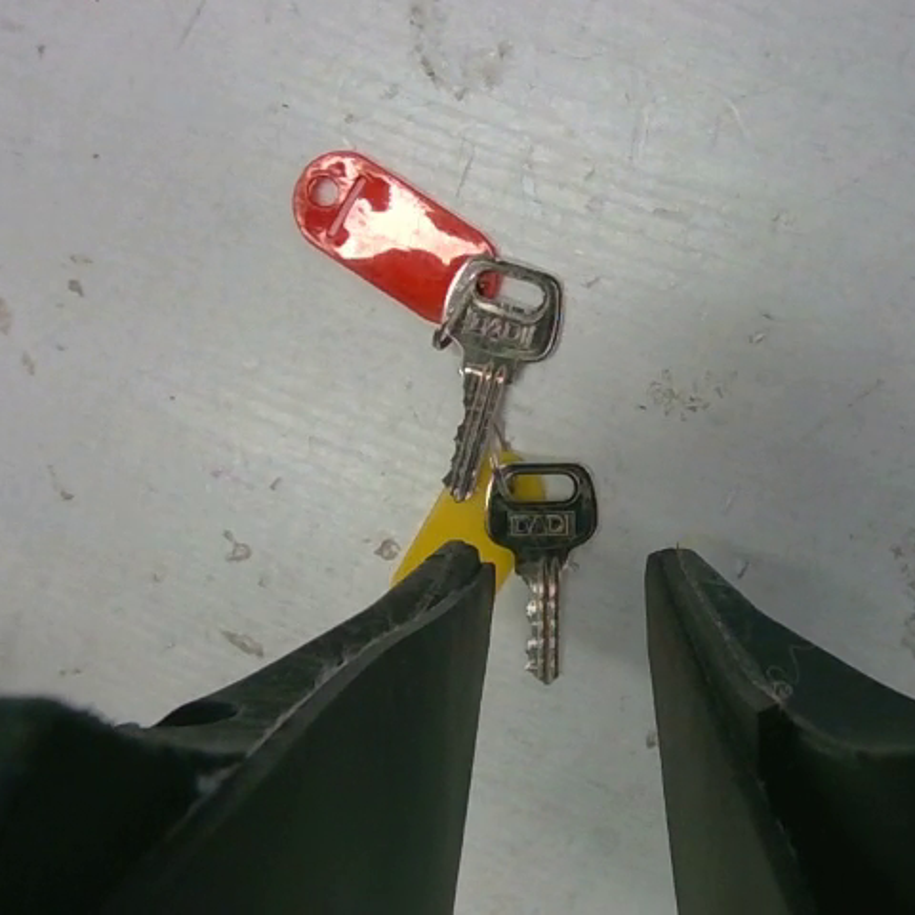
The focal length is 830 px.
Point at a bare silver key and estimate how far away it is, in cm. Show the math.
Location: (538, 528)
Endpoints: (541, 464), (541, 681)
Size in the image = 681 - 464 = 217 px
Real size ≈ 5.2 cm
Distance from the camera = focal length · real size / size in the image = 830 · 5.2 / 217 = 19.9 cm
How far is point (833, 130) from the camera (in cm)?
16.9
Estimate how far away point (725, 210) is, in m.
0.174
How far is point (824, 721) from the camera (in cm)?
7.0
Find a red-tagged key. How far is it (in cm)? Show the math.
Location: (399, 239)
Endpoints: (301, 174), (453, 276)
Size in the image = √((453 - 301)² + (276 - 174)²) = 183 px
Real size ≈ 4.0 cm
Distance from the camera = focal length · real size / size in the image = 830 · 4.0 / 183 = 18.1 cm
